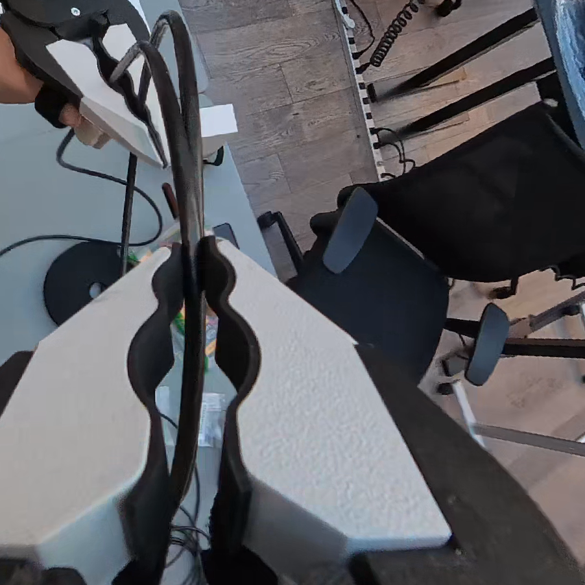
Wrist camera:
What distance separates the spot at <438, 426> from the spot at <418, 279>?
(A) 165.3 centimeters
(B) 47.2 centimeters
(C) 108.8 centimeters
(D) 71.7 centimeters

(A) 165.3 centimeters

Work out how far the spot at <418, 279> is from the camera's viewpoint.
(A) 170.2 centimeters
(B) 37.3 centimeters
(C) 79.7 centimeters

(A) 170.2 centimeters

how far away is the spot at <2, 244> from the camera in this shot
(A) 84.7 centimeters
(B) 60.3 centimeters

(A) 84.7 centimeters

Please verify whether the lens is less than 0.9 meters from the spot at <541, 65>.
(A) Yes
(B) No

(B) No

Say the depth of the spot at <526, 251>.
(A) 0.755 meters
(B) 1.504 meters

(B) 1.504 meters

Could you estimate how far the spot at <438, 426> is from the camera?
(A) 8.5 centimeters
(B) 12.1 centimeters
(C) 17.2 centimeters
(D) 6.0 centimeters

(A) 8.5 centimeters

